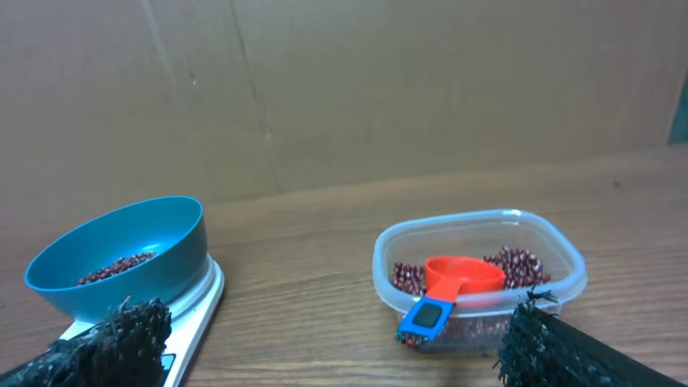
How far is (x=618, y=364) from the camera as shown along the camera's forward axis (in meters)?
0.062

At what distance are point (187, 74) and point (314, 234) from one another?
34.0 centimetres

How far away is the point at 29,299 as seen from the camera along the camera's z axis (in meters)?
0.474

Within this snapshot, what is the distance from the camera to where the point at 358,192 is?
604mm

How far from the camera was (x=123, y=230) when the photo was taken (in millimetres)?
430

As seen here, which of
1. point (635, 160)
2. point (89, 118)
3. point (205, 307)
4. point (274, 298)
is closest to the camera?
point (205, 307)

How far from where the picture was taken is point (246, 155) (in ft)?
2.056

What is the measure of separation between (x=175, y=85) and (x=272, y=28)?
7.59 inches

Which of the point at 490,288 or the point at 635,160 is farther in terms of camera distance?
the point at 635,160

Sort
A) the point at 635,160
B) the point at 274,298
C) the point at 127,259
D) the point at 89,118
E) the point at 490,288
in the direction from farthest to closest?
the point at 89,118, the point at 635,160, the point at 127,259, the point at 274,298, the point at 490,288

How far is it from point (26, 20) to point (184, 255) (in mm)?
529

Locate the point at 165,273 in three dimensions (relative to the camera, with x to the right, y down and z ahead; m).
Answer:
(-0.165, 0.077, 0.326)

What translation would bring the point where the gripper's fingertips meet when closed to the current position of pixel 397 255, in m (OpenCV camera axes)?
(0.055, 0.028, 0.249)

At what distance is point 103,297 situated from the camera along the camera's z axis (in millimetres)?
299

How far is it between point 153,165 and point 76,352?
66.6 centimetres

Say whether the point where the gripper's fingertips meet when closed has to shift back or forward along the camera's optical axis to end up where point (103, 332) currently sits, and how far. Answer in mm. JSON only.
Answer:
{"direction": "back", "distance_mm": 25}

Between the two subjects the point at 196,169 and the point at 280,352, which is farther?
the point at 196,169

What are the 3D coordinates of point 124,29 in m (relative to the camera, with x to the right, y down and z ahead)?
(-0.344, -0.257, 0.548)

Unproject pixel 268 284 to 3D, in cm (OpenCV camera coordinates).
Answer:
(-8.7, 11.0, 41.5)

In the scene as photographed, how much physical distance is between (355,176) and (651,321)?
0.435 m

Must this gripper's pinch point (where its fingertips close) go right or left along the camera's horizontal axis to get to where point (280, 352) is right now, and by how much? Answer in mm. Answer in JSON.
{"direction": "left", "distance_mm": 57}

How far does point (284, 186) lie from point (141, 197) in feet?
0.953

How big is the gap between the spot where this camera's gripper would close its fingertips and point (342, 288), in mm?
302

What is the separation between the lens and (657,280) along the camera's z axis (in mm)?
324

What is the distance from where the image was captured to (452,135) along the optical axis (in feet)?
1.915

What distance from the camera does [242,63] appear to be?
558 mm

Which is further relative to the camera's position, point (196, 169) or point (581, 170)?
point (196, 169)
